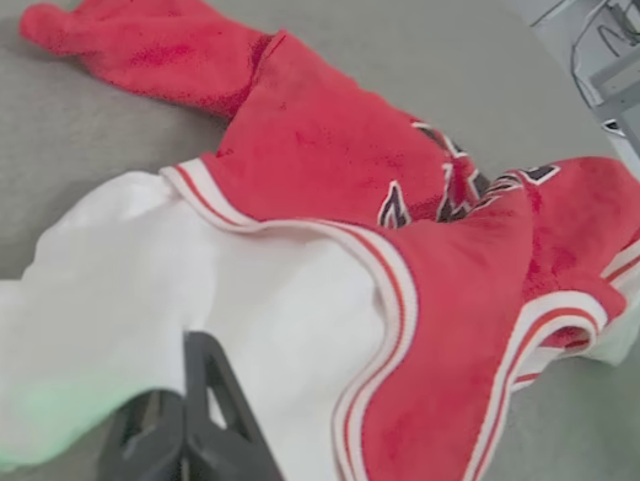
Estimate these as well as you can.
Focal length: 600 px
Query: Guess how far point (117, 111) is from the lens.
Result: Maybe 292 mm.
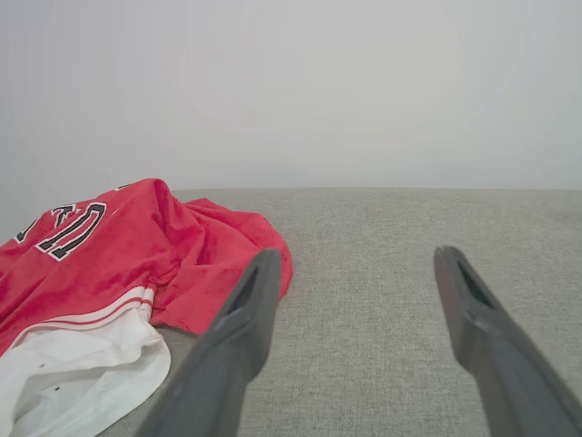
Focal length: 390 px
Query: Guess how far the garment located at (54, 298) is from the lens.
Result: Maybe 331 mm.
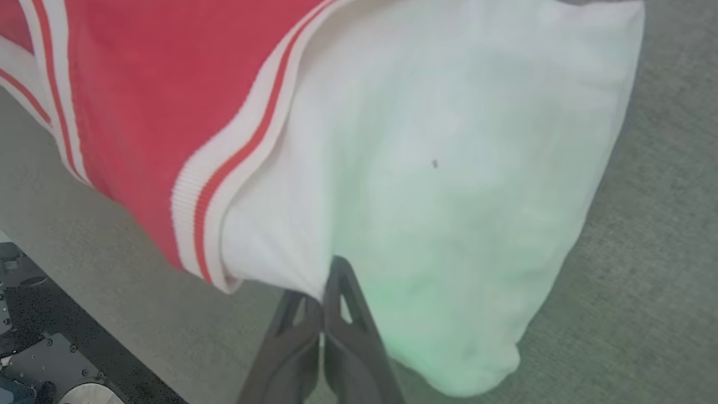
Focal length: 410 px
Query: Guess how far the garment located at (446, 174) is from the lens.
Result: Maybe 125 mm.
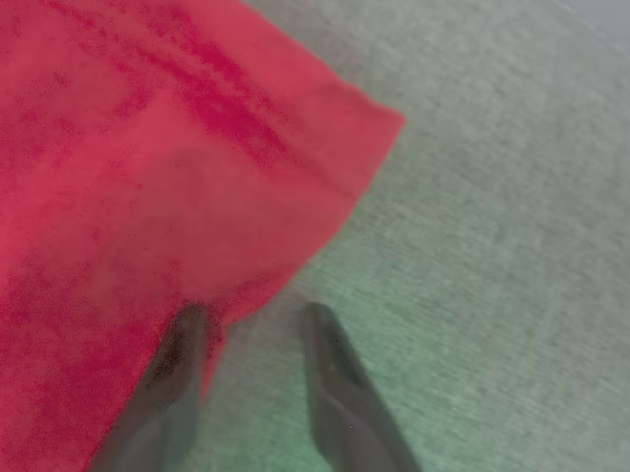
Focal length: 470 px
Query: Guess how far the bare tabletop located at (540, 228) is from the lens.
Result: Maybe 124 mm.
